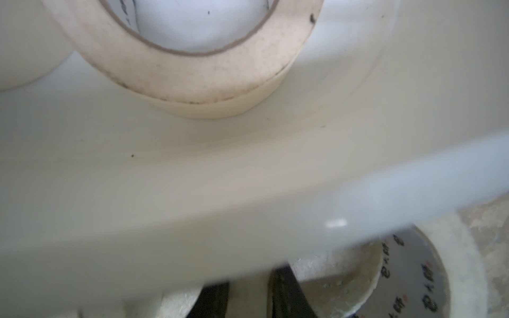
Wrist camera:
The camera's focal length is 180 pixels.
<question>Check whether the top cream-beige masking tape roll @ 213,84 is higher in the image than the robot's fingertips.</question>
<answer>Yes.</answer>
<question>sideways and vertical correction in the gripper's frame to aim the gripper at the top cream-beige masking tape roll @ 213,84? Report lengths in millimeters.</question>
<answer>16 mm left, 80 mm up.</answer>
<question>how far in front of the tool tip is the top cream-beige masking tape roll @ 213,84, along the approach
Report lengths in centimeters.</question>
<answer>1.3 cm.</answer>
